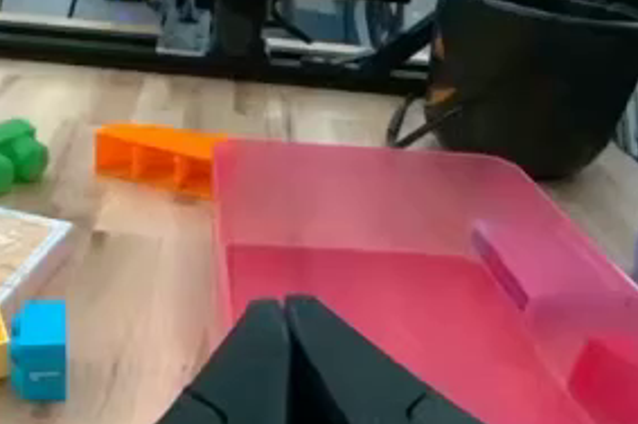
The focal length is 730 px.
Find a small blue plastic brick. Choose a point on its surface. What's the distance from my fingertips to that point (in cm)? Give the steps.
Where the fingertips would meet: at (284, 326), depth ≈ 11.0 cm
Small blue plastic brick: at (37, 334), depth ≈ 31.1 cm
Forward = object depth - fingertip depth = 31.1 - 11.0 = 20.1 cm
Right of the fingertips ≈ -8.6 cm
Down from the fingertips ≈ 3.9 cm
Total distance = √(forward² + right² + down²) = √(20.1² + (-8.6)² + 3.9²) = 22.2 cm
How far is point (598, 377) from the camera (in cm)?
34.1
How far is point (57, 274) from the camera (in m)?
0.411
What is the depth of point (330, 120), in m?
0.663
